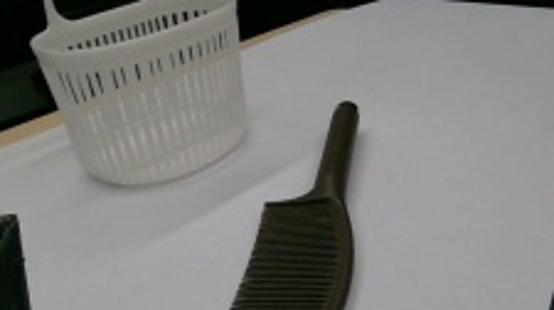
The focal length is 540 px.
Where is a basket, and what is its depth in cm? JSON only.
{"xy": [141, 62], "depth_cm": 29.6}
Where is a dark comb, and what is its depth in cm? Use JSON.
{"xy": [289, 301], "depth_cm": 22.9}
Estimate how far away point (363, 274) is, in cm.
24.8
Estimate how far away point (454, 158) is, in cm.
33.0
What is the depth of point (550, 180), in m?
0.296
